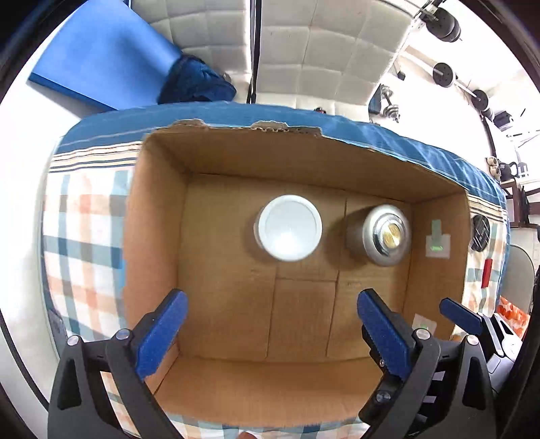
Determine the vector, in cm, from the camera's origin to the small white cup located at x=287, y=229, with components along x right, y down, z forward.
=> (1.7, 0.0, 20.8)
